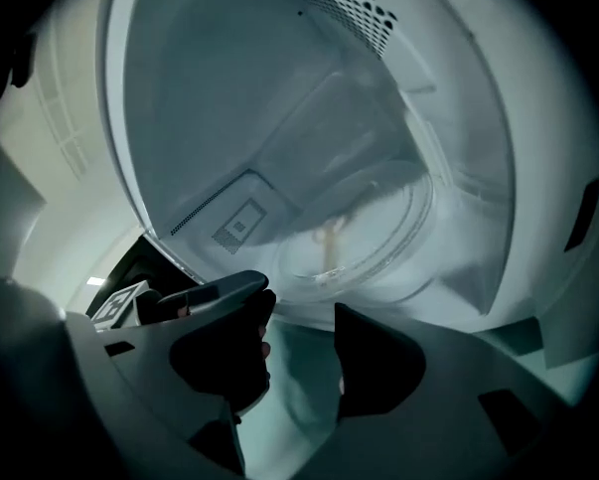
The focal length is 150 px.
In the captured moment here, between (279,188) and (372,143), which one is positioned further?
(279,188)

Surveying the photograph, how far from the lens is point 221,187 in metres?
0.258

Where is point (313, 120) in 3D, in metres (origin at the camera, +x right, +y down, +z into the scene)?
(0.026, -0.209, 0.219)

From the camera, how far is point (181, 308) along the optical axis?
0.319 feet

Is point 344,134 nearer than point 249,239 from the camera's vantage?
Yes

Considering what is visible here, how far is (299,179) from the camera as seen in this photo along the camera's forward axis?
0.322m

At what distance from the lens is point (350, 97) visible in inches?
6.72

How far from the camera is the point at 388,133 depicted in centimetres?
19.1

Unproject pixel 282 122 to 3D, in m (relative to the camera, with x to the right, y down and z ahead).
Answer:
(-0.030, -0.215, 0.230)

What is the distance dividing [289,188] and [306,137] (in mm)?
126

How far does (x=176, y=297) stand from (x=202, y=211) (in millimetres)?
175

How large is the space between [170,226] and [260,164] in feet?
0.756

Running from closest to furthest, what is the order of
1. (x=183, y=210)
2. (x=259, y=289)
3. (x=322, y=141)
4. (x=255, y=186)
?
(x=259, y=289) → (x=183, y=210) → (x=322, y=141) → (x=255, y=186)

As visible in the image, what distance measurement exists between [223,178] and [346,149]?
23.7cm

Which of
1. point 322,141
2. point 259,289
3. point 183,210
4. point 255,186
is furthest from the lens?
point 255,186

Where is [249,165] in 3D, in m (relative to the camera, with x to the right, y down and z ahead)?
(-0.112, -0.168, 0.305)

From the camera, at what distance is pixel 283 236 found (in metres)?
0.318

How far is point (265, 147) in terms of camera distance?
0.280 meters

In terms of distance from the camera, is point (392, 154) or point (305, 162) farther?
point (305, 162)

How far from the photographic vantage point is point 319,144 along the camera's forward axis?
251 millimetres

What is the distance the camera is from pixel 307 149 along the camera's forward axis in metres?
0.265

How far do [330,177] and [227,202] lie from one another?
217 millimetres

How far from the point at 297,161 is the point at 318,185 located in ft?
0.227
